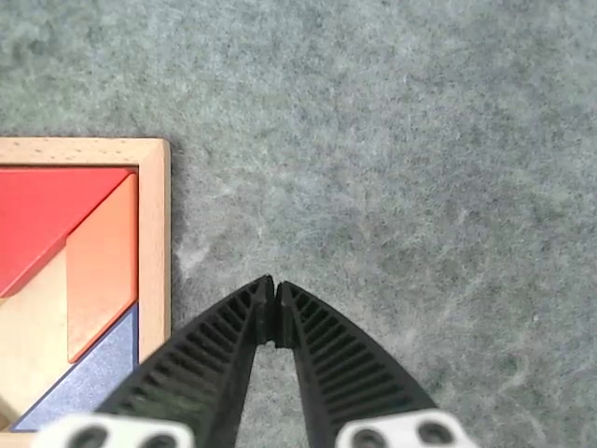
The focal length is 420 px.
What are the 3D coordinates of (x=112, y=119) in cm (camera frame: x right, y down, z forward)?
(-7.8, -4.2, 17.0)

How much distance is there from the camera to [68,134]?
0.554ft

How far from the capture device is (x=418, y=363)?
0.17 meters

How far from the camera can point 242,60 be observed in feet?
0.56

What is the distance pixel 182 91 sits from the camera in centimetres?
17.1

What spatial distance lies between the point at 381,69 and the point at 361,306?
98 millimetres

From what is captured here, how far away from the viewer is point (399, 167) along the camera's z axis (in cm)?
17.5

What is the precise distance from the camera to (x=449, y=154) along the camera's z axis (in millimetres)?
176

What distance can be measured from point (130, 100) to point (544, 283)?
18.6 cm

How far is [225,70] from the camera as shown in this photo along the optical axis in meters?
0.17

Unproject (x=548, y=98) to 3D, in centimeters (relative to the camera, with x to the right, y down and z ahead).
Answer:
(10.1, -5.3, 17.7)

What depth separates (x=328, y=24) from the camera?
0.571 feet

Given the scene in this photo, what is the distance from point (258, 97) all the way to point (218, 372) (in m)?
0.12

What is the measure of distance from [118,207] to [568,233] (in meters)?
0.18

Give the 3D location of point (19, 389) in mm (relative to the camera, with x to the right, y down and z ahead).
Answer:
(-113, 64, 164)

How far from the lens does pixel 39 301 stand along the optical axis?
16.4 centimetres

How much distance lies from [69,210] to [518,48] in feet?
0.63

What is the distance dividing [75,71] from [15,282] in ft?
0.28
